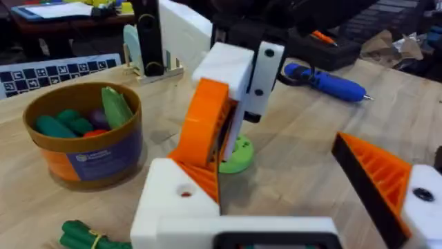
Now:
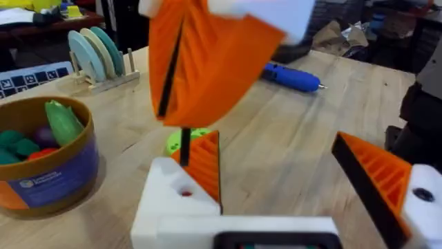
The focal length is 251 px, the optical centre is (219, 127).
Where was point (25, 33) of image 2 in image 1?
[83, 25]
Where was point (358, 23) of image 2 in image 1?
[413, 35]
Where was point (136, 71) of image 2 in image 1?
[180, 67]
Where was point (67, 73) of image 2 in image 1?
[115, 65]
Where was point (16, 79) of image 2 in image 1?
[71, 67]
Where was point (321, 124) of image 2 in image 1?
[363, 136]
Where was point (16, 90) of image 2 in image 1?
[70, 77]
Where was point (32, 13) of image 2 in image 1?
[90, 7]
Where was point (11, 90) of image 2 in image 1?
[66, 76]
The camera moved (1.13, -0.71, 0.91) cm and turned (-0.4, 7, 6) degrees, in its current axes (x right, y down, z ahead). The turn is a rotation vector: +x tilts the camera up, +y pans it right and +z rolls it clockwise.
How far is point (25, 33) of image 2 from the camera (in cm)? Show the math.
Same point in image 1: (83, 25)
Lens distortion: small
Without the rotation = (83, 25) rotated by (0.4, -7, -6) degrees = (29, 32)
Disparity in x = 29 - 25 = 4 px, too small to triangulate
Estimated depth: about 116.4 cm
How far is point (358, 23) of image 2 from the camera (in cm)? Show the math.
Same point in image 1: (413, 35)
Lens distortion: small
Without the rotation = (413, 35) rotated by (0.4, -7, -6) degrees = (359, 23)
Disparity in x = 359 - 358 = 1 px, too small to triangulate
Estimated depth: about 150.6 cm
